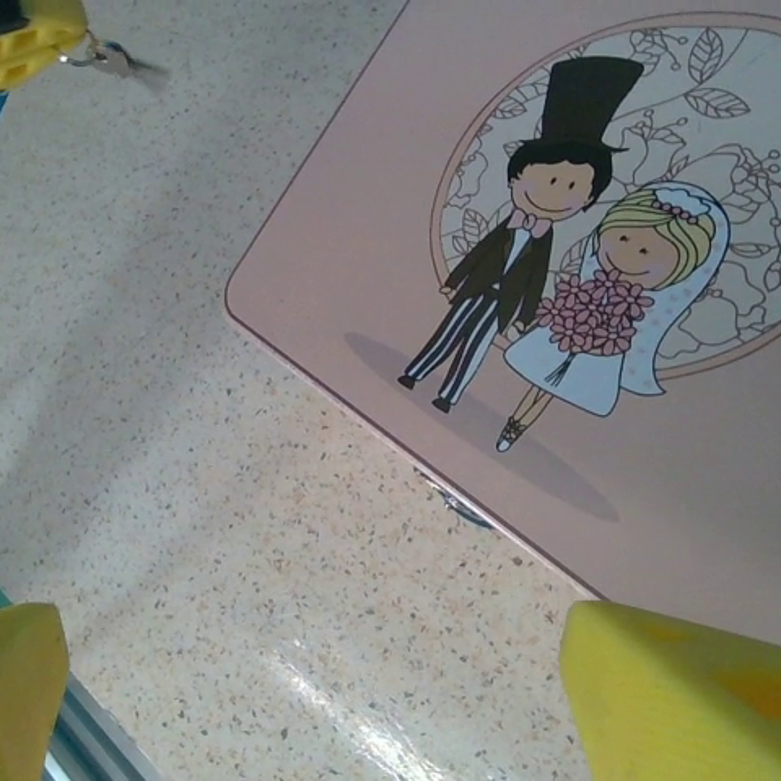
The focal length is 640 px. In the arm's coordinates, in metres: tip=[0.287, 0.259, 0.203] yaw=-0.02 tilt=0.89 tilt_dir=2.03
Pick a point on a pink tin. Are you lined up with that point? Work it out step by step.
Pink tin: pixel (562, 212)
Going straight down, the gripper lands at: (550, 604)
Offset right in the image ≈ 0.033 m
Offset up in the image ≈ 0.118 m
Image right, in the arm's axes = (cos(yaw), sin(yaw)) = (cos(-0.02), sin(-0.02)) = (1.000, -0.020)
Image up, in the arm's axes = (-sin(yaw), cos(yaw)) = (0.020, 1.000)
Move = offset right · image right + offset up · image up = 0.033 · (1.000, -0.020) + 0.118 · (0.020, 1.000) = (0.035, 0.117) m
Target = tip + move = (0.287, 0.259) + (0.035, 0.117) = (0.322, 0.376) m
Length of the move = √(0.035² + 0.117²) = 0.122 m
Lined up (within 0.02 m)? 0.122 ≥ 0.02, so no
